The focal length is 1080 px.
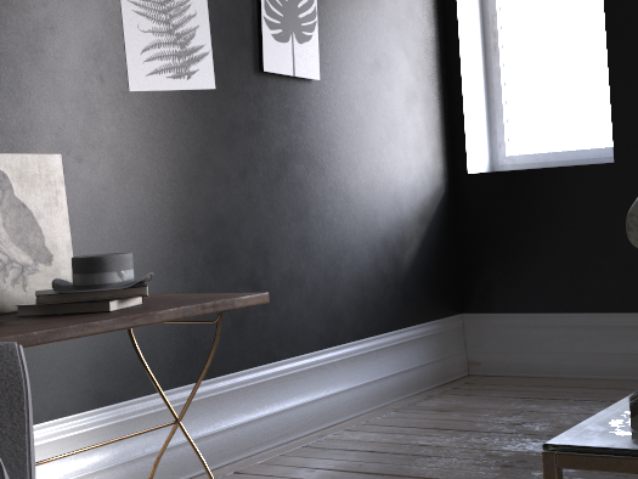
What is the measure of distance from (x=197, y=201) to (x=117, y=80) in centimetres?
57

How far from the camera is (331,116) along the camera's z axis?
4890 mm

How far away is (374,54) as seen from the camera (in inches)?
205

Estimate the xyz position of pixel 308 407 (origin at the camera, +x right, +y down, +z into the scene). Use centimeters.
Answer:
(-4, 71, 462)

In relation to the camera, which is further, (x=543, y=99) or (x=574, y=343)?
(x=543, y=99)

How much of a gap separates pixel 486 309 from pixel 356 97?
144 centimetres

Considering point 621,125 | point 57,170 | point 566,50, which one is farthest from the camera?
point 566,50

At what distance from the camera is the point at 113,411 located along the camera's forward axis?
3760mm

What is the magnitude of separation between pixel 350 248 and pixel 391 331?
53 cm

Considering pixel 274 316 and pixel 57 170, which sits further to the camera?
pixel 274 316

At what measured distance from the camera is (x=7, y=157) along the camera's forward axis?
3.08 metres

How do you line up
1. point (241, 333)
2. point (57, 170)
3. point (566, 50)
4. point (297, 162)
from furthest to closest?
point (566, 50), point (297, 162), point (241, 333), point (57, 170)

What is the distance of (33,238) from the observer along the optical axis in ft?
10.2

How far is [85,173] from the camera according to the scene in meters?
3.69

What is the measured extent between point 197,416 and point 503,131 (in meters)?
2.69

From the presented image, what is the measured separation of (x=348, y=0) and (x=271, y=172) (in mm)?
1042

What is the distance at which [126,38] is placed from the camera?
3.86 metres

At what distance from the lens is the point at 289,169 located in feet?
15.2

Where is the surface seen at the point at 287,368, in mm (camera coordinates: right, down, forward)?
(-128, 535, 4533)

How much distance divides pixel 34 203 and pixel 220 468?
1.44m

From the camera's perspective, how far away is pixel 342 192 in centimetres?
494

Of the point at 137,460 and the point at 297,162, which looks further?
the point at 297,162

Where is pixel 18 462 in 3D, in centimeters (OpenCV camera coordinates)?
(-38, 28, 141)
